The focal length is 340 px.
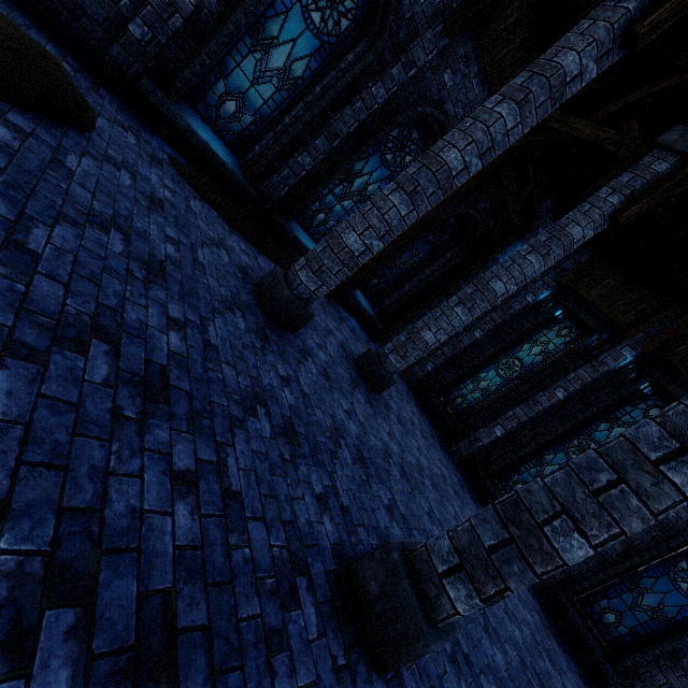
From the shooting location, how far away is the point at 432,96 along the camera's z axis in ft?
24.0

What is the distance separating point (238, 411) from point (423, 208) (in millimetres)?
3614

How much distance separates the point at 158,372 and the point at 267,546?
4.79 feet

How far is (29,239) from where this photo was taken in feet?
7.62

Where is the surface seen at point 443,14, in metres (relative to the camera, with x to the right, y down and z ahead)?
(1.84, -6.09, 6.36)

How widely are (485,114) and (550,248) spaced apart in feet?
10.3

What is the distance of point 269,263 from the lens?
6.96 metres

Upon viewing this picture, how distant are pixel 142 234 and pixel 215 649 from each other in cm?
356

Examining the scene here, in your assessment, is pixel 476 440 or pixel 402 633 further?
pixel 476 440

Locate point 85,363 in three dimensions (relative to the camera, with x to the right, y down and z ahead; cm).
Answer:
(-156, 12, 208)

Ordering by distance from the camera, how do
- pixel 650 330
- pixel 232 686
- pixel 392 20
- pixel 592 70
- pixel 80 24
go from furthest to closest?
pixel 650 330 → pixel 392 20 → pixel 80 24 → pixel 592 70 → pixel 232 686

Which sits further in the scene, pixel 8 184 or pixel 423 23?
pixel 423 23

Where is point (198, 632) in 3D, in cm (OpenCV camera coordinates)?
(-71, 141, 168)

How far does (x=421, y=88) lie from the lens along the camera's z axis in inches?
281

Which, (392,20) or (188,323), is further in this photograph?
(392,20)

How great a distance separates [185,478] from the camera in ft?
7.09

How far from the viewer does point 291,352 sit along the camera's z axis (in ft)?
16.3

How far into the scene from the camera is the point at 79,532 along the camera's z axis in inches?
60.2

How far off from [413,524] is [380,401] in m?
2.97

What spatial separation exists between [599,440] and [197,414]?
10.3m

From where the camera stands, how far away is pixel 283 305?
195 inches

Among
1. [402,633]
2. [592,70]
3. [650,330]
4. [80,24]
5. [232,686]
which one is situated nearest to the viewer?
[232,686]

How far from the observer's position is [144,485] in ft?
6.28
